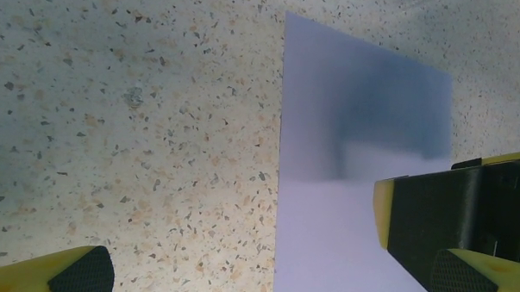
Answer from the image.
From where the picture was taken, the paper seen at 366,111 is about 23 centimeters away.
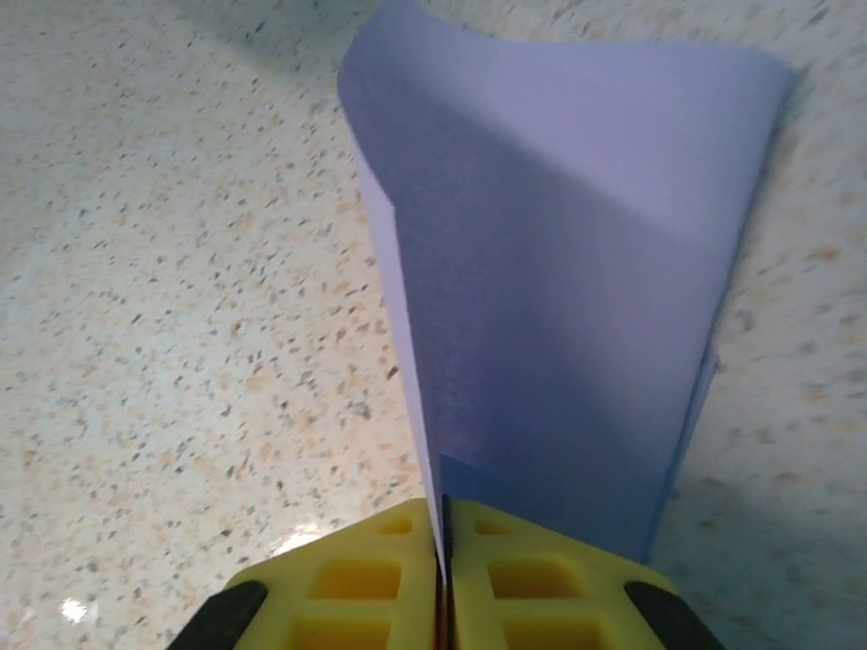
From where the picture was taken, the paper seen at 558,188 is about 13 centimeters away.
